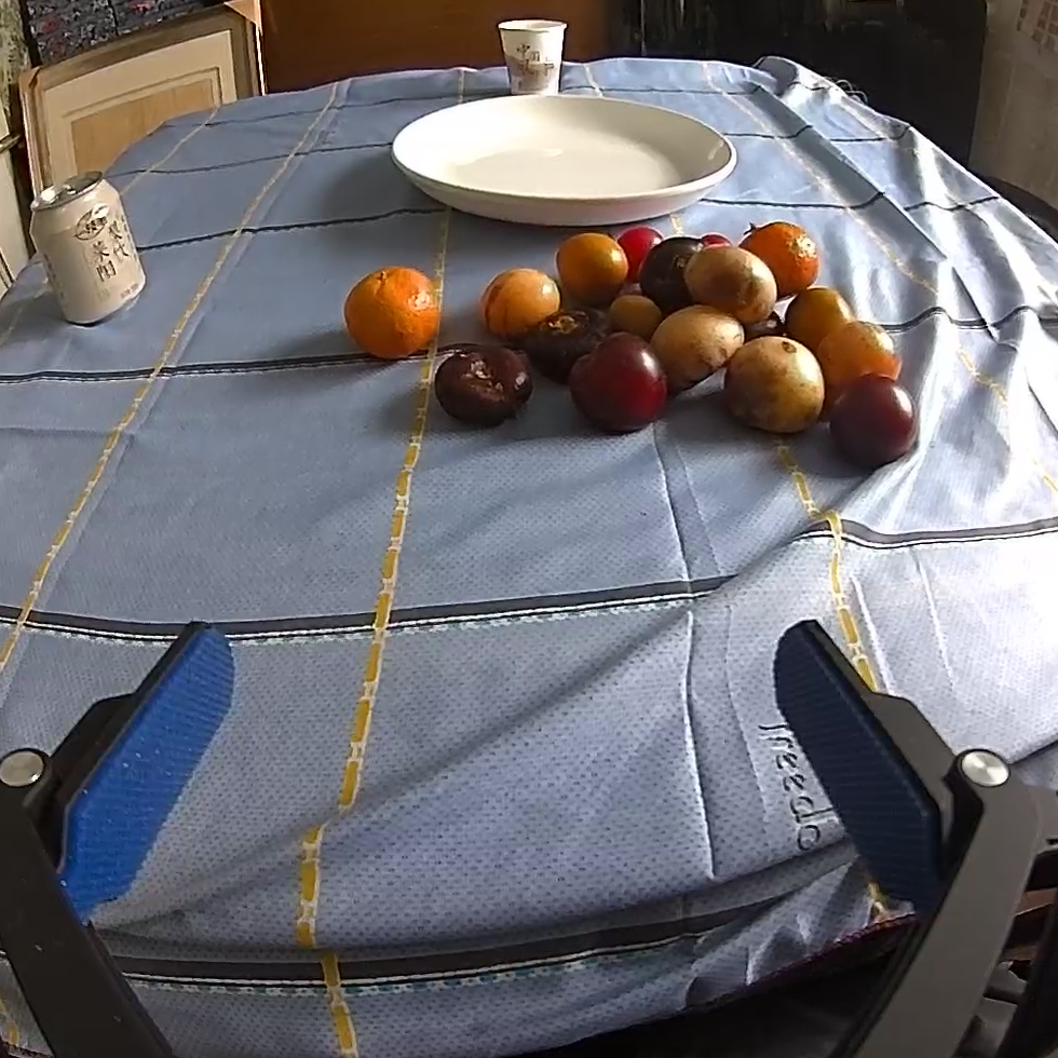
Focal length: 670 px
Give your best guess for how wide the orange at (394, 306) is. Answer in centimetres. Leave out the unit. 4.6
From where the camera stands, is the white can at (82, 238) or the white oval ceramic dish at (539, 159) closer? white can
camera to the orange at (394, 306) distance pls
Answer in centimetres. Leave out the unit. 30.7
